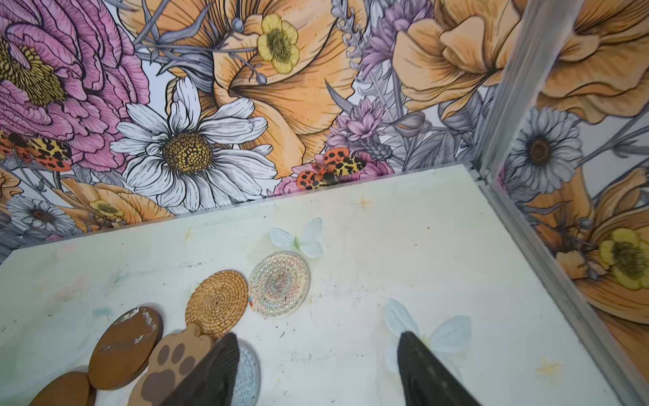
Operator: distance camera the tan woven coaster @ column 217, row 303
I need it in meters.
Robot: ~0.373 m
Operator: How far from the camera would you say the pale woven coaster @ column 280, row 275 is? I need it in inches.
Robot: ~15.0 in
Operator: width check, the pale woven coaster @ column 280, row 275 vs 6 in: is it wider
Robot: no
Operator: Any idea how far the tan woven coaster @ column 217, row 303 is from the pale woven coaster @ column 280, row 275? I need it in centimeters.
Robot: ~11.0 cm
